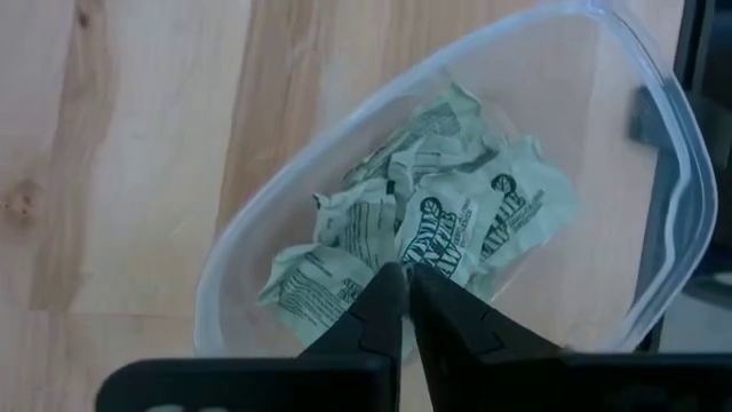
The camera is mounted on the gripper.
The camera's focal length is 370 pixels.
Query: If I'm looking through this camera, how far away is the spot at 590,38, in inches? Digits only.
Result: 6.0
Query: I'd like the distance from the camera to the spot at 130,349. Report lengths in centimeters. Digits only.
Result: 11.1
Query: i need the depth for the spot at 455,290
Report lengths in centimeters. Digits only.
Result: 8.5
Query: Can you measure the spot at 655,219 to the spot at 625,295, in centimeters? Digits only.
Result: 3.8
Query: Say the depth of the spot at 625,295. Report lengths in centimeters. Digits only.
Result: 16.4
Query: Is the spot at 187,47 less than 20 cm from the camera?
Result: Yes
